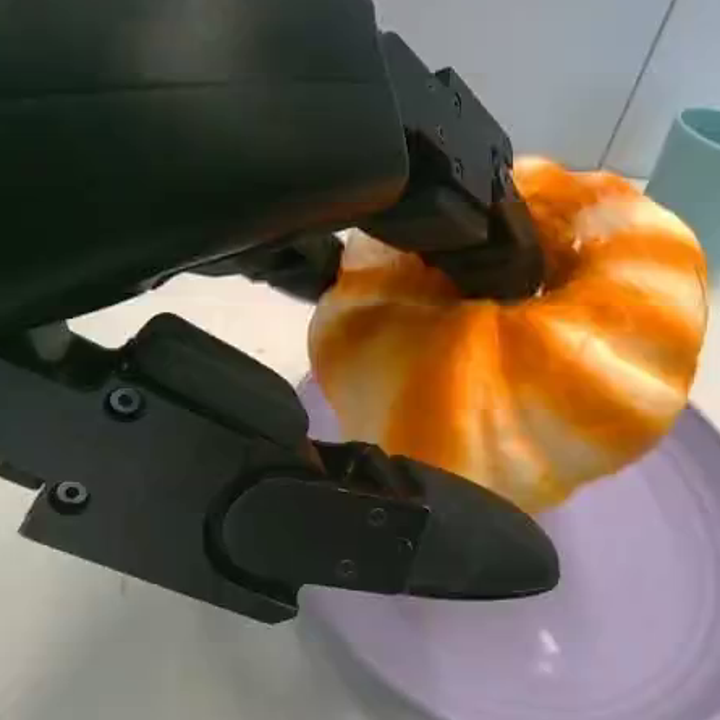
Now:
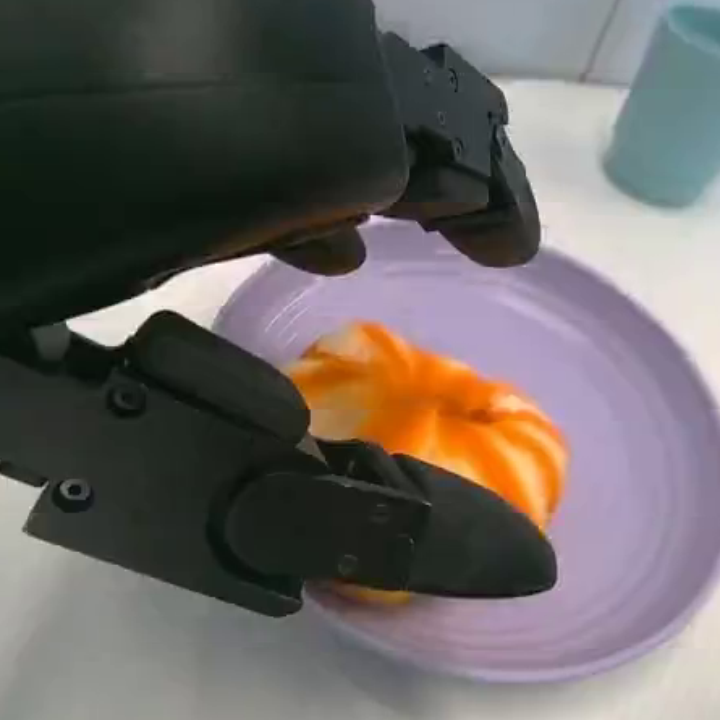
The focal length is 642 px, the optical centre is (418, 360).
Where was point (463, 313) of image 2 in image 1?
hidden
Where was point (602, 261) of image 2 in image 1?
hidden
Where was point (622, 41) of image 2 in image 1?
[635, 138]
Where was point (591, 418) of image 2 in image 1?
[634, 497]
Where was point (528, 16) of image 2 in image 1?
[549, 118]
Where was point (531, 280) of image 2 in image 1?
hidden
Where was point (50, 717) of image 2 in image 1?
out of view
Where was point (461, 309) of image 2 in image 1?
hidden
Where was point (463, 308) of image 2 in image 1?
hidden
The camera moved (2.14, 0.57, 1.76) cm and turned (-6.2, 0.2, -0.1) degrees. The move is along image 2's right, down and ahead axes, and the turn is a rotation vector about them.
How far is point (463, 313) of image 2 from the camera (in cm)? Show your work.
Match in image 1: hidden, so can't triangulate
Depth ≈ 29.3 cm
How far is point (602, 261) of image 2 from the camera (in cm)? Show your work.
Match in image 1: hidden, so can't triangulate
Depth ≈ 35.4 cm
